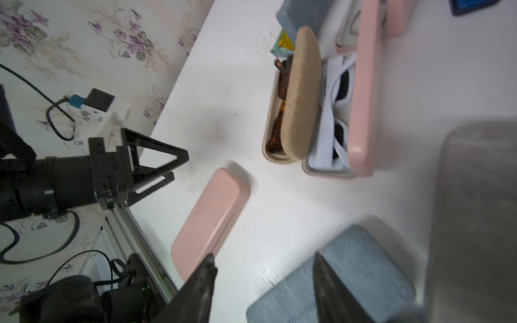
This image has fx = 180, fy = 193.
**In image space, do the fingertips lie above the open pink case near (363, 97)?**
no

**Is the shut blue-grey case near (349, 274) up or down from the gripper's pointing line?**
down

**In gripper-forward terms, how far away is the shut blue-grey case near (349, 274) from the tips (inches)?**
1.6 in

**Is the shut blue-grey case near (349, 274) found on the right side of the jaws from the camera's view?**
yes

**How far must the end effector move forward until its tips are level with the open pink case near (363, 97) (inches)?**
3.9 in

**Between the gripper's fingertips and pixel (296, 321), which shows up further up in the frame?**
the gripper's fingertips

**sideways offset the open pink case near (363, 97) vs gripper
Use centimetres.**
right by 8.9 cm

